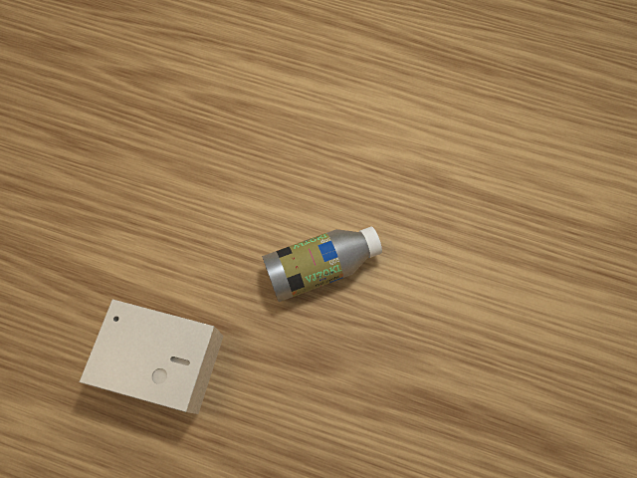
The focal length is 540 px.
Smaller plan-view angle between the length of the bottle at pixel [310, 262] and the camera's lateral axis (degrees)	21
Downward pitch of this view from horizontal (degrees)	70
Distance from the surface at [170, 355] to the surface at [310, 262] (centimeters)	15
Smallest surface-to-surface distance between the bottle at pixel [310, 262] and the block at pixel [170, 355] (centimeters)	6
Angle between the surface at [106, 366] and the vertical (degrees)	90
